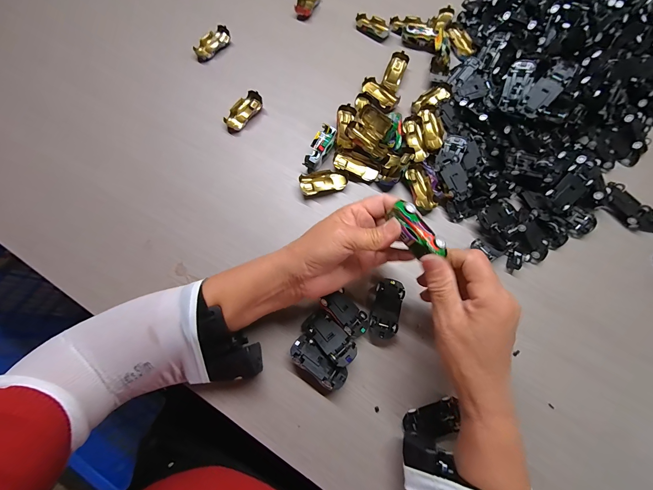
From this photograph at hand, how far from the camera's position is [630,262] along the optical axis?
0.353m

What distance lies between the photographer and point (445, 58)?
42.8 centimetres

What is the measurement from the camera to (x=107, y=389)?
25.7 centimetres

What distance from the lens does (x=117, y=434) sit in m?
0.656

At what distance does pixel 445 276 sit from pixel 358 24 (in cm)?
46.4

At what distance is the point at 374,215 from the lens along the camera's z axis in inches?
10.82

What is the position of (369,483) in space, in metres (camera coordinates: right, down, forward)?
(0.042, 0.236, 0.277)

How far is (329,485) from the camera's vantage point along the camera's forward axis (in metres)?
0.280

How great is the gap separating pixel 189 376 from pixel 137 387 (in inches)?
1.94

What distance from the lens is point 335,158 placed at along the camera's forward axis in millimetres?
383

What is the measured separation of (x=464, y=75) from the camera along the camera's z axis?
0.410 m

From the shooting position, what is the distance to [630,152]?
394 millimetres

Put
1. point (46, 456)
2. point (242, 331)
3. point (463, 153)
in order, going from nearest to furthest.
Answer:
point (46, 456) < point (242, 331) < point (463, 153)

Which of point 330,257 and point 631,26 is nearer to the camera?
point 330,257

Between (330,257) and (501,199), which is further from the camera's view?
(501,199)

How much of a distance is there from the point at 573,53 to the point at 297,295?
0.483 m

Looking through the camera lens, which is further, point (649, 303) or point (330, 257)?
point (649, 303)

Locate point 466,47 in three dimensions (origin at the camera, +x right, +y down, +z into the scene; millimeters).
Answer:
(227, -321, 456)

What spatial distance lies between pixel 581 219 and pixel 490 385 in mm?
279

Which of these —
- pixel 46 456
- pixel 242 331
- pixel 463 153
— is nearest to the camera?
pixel 46 456

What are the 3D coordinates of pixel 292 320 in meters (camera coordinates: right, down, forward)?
(-0.039, 0.089, 0.327)

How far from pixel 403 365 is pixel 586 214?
29.9cm

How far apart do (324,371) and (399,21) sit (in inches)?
21.68
